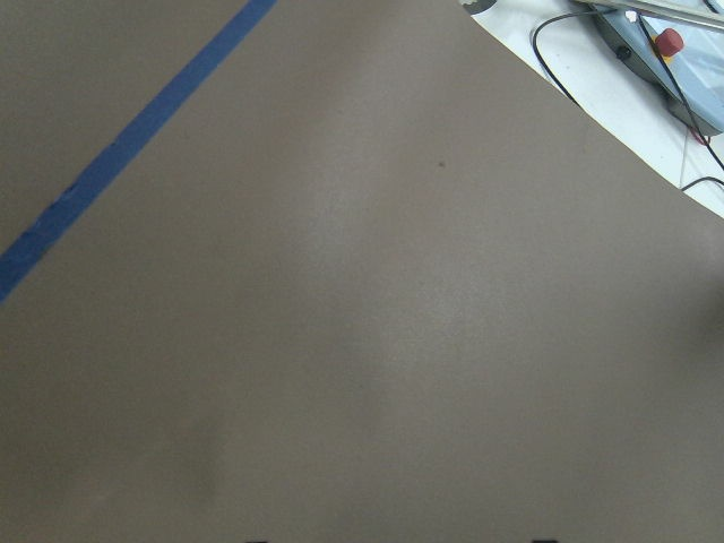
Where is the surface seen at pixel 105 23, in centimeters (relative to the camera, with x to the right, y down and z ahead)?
(-10.8, -10.6, 22.1)

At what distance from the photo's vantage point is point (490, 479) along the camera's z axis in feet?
0.75

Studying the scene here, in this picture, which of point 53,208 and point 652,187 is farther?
point 652,187

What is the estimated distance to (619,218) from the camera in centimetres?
33.1

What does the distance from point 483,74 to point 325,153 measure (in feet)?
0.44

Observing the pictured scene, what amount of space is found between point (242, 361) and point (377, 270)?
0.243 feet

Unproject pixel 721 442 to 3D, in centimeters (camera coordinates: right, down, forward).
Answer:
(20.7, 9.7, 30.2)

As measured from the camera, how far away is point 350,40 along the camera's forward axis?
11.03 inches

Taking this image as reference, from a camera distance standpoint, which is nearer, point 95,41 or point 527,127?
point 95,41

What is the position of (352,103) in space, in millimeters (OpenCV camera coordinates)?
(-5, -87, 266)

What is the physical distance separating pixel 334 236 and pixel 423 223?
51mm

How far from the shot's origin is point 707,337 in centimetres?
32.9

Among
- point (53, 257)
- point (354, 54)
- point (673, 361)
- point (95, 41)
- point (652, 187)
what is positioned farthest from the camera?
point (652, 187)

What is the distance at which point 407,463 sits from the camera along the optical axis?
8.43 inches

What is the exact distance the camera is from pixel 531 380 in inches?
10.11

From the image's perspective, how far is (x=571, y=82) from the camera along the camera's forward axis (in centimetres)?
54.5

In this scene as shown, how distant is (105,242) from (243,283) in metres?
0.05

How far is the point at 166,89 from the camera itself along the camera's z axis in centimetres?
22.3

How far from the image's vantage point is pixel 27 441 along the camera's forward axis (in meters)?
0.16

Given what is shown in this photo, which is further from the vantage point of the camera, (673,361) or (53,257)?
(673,361)

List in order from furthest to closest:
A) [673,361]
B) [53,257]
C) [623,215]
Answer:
[623,215] → [673,361] → [53,257]

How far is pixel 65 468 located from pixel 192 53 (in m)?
0.17

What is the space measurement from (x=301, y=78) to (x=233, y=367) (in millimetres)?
145
